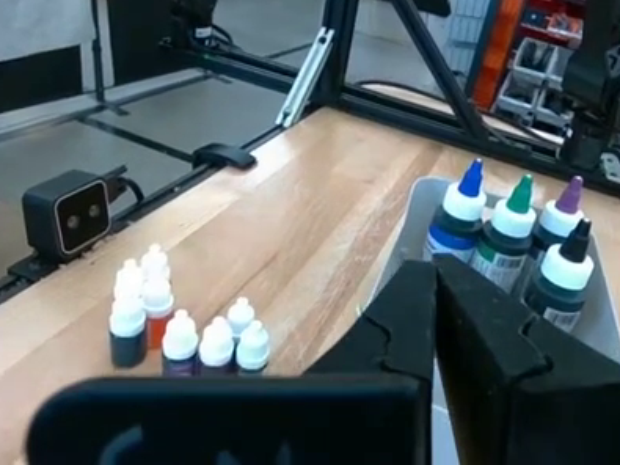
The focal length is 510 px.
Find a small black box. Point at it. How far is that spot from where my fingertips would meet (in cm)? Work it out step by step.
Where the fingertips would meet: at (430, 270), depth ~ 10.9 cm
Small black box: at (63, 205), depth ~ 32.8 cm
Ahead = object depth - fingertip depth = 32.8 - 10.9 = 21.9 cm
Right of the fingertips ~ -21.8 cm
Down from the fingertips ~ -0.5 cm
Total distance = sqrt(ahead**2 + right**2 + down**2) = sqrt(21.9**2 + (-21.8)**2 + (-0.5)**2) = 30.9 cm
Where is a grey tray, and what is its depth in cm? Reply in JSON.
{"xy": [597, 330], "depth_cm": 29.5}
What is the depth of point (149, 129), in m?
2.394
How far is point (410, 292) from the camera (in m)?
0.083
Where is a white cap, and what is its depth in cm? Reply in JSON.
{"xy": [251, 347], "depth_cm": 27.1}
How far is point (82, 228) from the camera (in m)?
0.348
